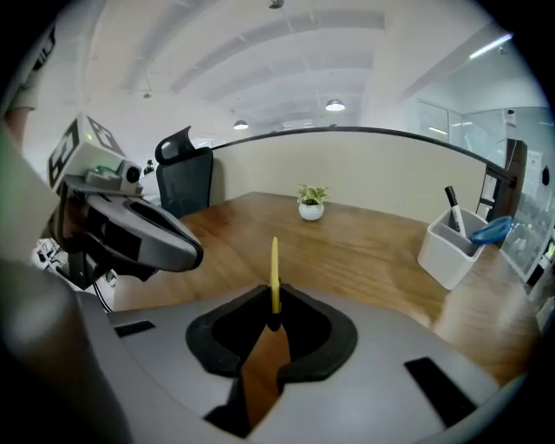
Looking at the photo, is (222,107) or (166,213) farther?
(222,107)

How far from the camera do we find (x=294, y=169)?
0.545 metres

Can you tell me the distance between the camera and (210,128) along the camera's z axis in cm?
407.8

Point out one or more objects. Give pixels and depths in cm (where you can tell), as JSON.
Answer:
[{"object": "dark chair", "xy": [185, 178], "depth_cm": 65.4}, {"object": "pen", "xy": [454, 208]}]

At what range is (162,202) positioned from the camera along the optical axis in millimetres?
725

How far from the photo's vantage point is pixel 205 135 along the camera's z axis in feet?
13.575

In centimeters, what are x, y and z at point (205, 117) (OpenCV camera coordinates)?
(-260.5, -374.8, 370.0)

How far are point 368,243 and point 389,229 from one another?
94 millimetres

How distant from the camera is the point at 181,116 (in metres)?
3.180

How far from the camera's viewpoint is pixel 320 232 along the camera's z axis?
0.890ft

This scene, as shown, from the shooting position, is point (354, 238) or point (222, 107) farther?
point (222, 107)

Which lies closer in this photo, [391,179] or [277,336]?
[277,336]

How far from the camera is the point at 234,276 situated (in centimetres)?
18.5

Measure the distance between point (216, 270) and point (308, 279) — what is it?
145mm

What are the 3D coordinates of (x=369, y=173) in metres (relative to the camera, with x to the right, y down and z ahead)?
(0.371, -0.183, 0.439)

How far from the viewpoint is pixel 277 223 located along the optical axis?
328mm

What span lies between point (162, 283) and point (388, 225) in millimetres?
483

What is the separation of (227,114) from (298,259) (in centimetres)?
605.2
